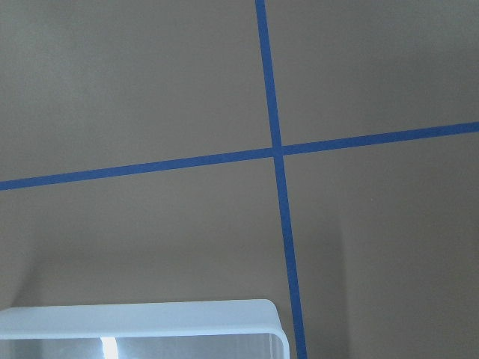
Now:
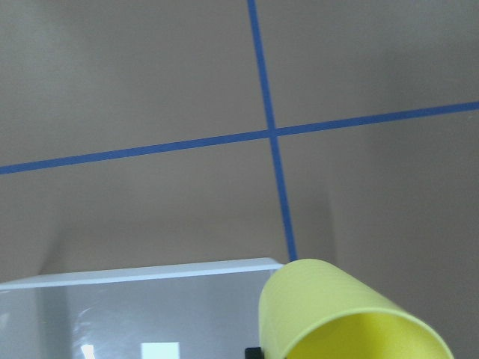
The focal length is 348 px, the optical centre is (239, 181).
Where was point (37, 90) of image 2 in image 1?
out of view
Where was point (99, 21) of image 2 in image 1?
[50, 30]
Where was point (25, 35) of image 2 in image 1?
out of view
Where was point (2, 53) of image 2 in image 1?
out of view
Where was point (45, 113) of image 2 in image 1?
out of view
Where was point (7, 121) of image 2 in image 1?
out of view
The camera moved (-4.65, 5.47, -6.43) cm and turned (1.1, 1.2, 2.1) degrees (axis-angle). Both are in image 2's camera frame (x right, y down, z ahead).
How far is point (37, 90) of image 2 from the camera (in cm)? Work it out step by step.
In image 1: out of view, so can't triangulate
Depth by eye ≈ 46.4 cm
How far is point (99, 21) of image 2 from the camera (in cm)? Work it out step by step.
In image 1: (50, 30)
Lens distortion: small
With the camera's turn undone = (50, 30) rotated by (-1.1, -1.2, -2.1) degrees = (37, 43)
Parallax in x = 37 - 99 = -62 px
Pixels from centre = 37 - 239 = -202 px
Depth = (focal length × move right - pixels from centre × move ahead) / parallax = (348 × (-4.65) - (-202) × (-6.43)) / (-62) = (-1618.2 - 1298.86) / (-62) = -2917.06 / (-62) = 47.0 cm
